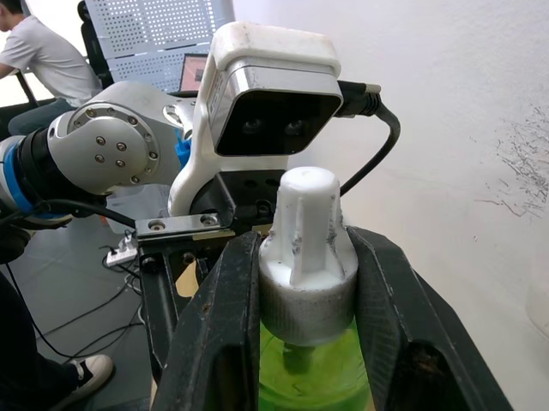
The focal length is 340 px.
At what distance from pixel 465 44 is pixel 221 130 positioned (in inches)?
7.83

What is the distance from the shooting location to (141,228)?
126 millimetres

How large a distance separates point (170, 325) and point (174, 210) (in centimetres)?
6.9

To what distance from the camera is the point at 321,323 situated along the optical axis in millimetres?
80

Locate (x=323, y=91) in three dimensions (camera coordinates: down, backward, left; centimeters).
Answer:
(-3.7, -11.1, -1.6)

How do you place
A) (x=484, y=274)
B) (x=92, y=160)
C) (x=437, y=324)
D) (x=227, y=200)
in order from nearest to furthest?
1. (x=437, y=324)
2. (x=227, y=200)
3. (x=92, y=160)
4. (x=484, y=274)

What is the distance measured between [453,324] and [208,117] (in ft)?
0.34

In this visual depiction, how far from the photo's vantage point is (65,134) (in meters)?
0.20

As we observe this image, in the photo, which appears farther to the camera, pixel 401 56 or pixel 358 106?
pixel 401 56

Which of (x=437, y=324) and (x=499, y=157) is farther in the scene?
(x=499, y=157)

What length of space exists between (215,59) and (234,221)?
0.193ft

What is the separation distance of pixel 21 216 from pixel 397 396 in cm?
24.7

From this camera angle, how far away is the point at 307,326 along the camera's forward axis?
81 mm

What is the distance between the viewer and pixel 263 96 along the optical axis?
0.343 feet

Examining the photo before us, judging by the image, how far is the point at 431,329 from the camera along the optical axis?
61 millimetres

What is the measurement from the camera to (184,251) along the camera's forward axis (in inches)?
4.93

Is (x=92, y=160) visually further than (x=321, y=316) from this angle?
Yes

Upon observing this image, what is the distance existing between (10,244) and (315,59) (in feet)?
0.88

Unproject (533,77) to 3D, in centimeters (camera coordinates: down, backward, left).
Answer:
(-7.1, -18.8, -14.6)

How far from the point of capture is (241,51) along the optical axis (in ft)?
0.33

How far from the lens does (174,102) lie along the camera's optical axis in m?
0.21

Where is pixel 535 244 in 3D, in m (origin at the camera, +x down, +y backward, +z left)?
(0.027, -0.216, -0.169)

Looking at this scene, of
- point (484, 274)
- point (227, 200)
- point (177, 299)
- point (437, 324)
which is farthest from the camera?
point (484, 274)
